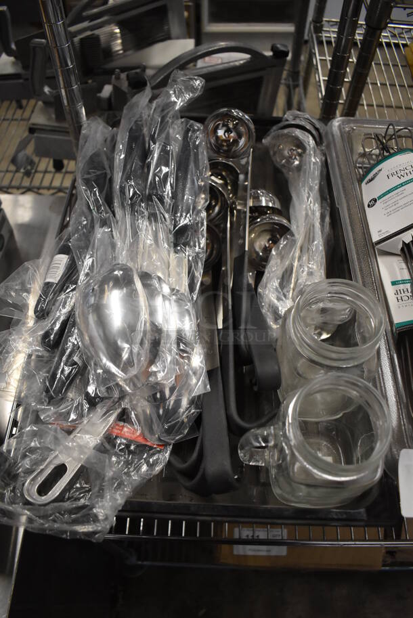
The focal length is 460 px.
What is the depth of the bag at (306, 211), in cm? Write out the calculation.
Edge pixels: (284, 117), (275, 337)
Actual span ≈ 27.0 cm
Span in the image = √((284 − 275)² + (337 − 117)²) = 220 px
Depth = focal length × actual span ÷ span in the image = 460 × 27.0 ÷ 220 = 56.5 cm
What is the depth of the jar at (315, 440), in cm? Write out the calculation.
Edge pixels: (272, 492), (382, 396)
Actual span ≈ 11.9 cm
Span in the image = √((382 − 272)² + (492 − 396)²) = 146 px
Depth = focal length × actual span ÷ span in the image = 460 × 11.9 ÷ 146 = 37.5 cm
